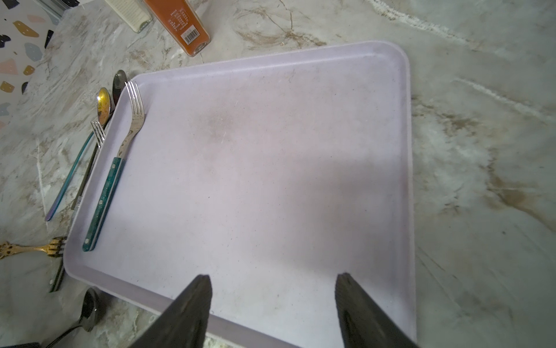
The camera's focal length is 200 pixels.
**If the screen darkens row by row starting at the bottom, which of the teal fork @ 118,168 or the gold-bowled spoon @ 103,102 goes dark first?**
the teal fork

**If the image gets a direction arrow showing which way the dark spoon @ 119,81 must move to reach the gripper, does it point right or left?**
right

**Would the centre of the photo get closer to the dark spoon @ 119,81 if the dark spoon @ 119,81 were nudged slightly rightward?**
yes

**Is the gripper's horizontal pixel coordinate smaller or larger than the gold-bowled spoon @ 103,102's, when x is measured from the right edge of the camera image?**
smaller

